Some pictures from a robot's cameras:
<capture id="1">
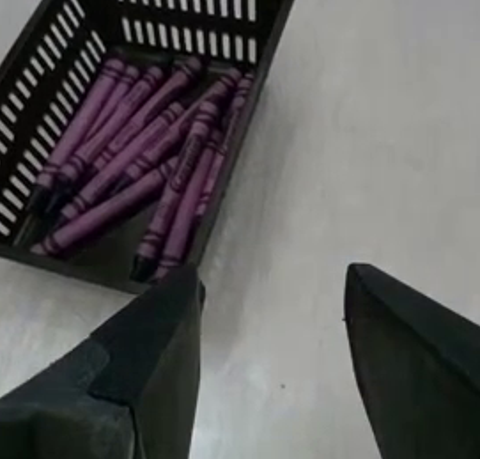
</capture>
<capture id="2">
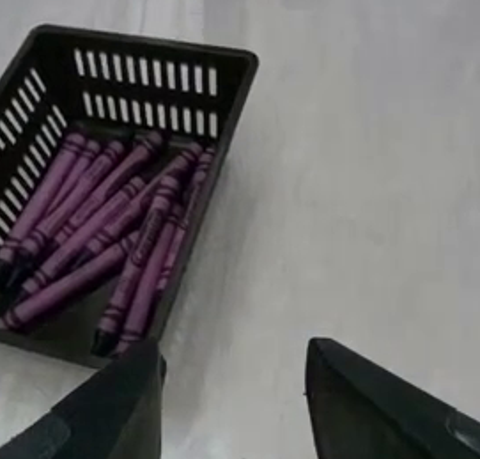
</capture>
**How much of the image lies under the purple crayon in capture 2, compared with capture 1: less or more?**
Less

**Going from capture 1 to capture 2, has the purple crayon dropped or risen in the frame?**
Dropped

